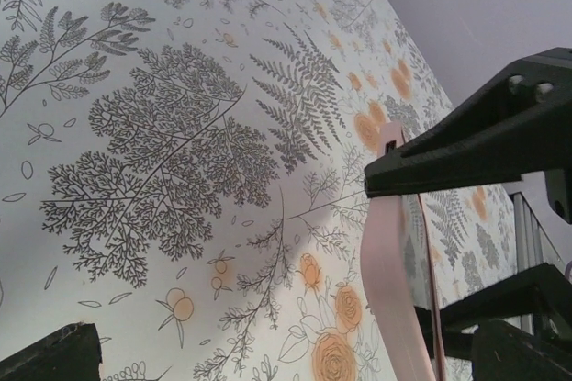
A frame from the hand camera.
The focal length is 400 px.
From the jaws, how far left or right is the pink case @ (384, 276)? right: 2.9 cm
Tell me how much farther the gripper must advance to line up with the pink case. 2.4 cm
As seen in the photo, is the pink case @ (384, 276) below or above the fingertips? above
